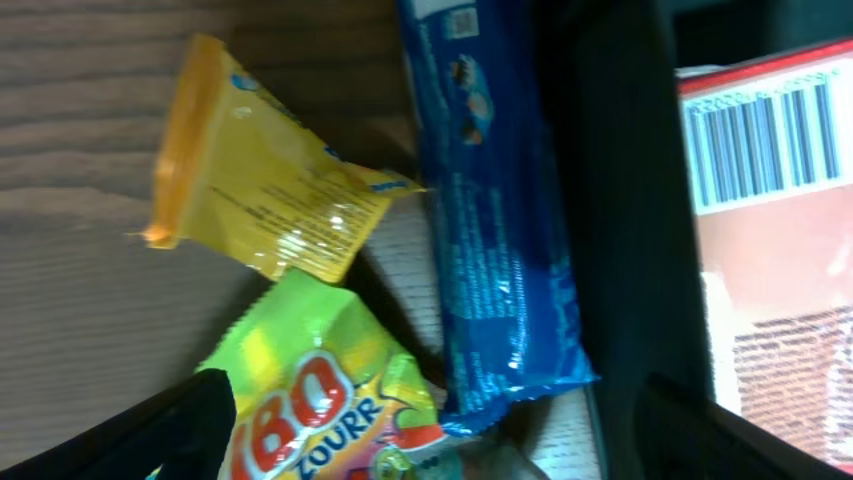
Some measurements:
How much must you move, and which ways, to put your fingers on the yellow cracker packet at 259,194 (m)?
left by 0.045, then up by 0.032, then forward by 0.040
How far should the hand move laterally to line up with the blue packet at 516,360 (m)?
right by 0.027
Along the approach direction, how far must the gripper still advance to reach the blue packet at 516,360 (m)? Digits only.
0.030
